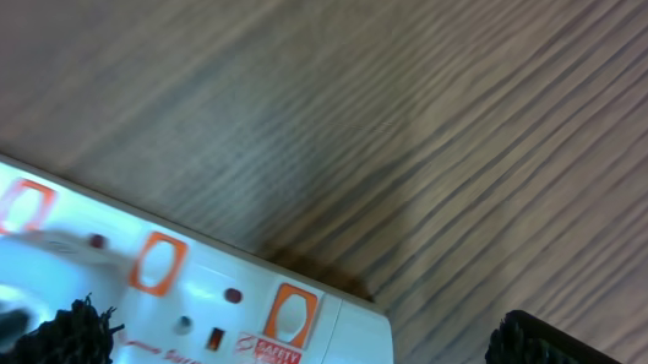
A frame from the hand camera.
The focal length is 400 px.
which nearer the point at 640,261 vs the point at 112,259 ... The point at 112,259
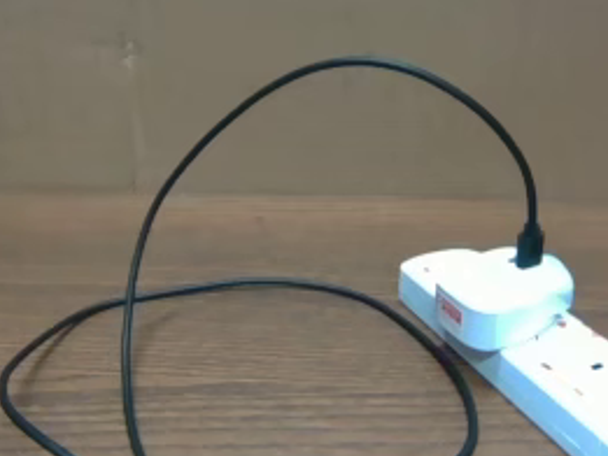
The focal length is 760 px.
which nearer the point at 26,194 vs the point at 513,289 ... The point at 513,289
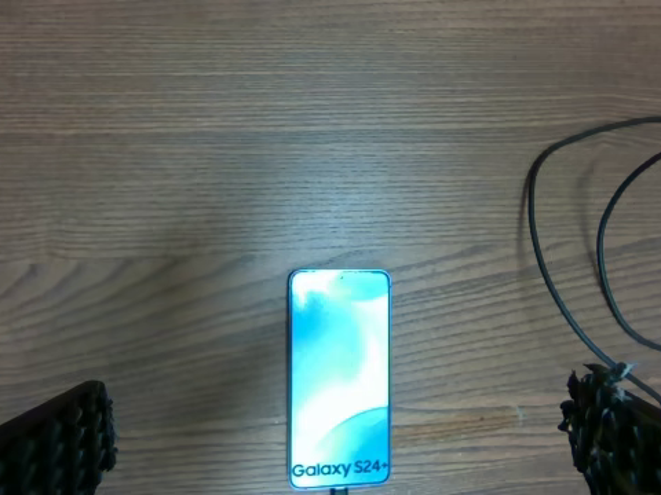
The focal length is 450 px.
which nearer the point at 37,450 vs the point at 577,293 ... The point at 37,450
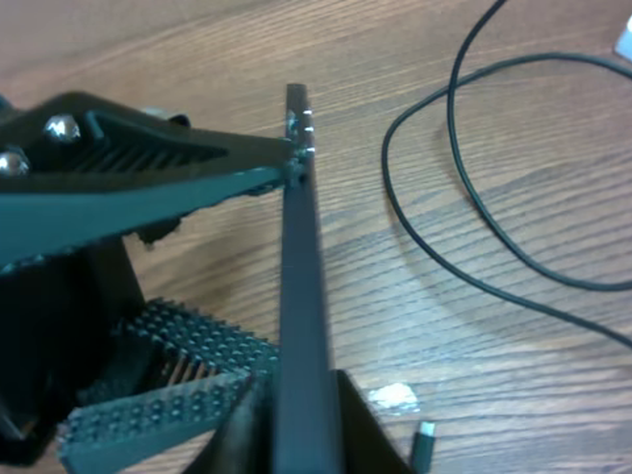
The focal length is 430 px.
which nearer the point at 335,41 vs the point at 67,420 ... The point at 67,420
